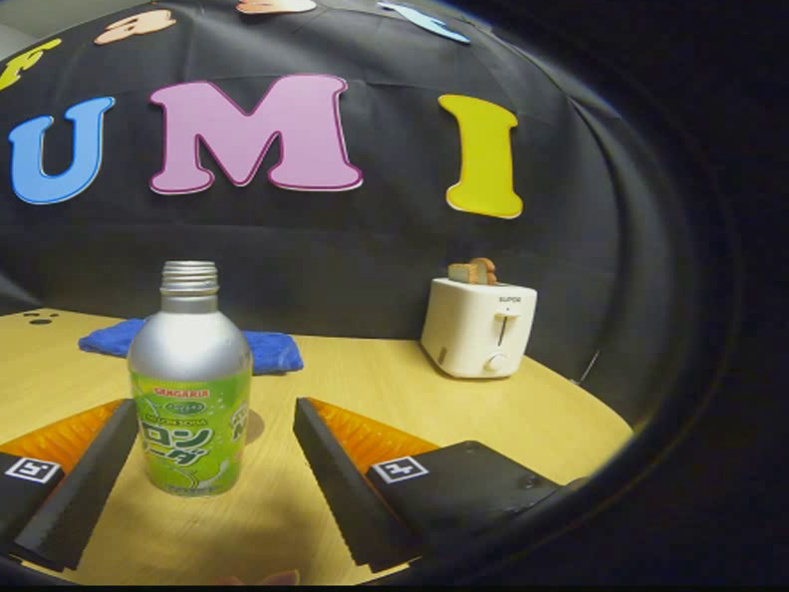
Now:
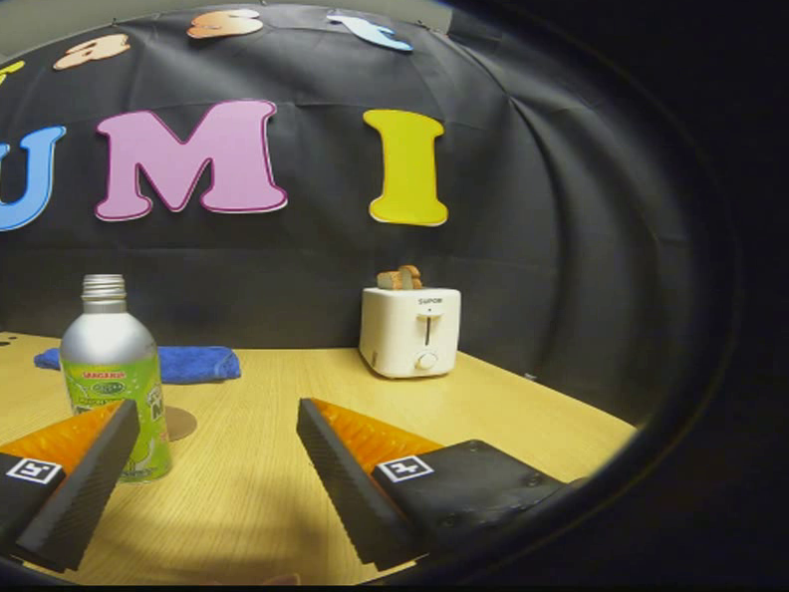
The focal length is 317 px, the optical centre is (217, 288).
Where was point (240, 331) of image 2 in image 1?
[302, 317]
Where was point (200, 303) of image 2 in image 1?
[263, 286]
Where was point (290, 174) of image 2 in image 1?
[365, 153]
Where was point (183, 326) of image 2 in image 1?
[245, 310]
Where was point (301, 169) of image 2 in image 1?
[376, 149]
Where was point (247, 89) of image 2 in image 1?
[312, 64]
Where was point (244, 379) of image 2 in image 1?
[307, 371]
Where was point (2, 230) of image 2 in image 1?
[47, 203]
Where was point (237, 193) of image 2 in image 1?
[308, 170]
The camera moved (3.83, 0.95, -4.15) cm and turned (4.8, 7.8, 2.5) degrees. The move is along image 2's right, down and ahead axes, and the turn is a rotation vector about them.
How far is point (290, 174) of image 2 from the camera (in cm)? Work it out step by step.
In image 1: (365, 153)
Lens distortion: too large to triangulate
Depth: about 56.1 cm
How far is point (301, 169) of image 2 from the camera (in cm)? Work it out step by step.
In image 1: (376, 149)
Lens distortion: too large to triangulate
Depth: about 55.6 cm
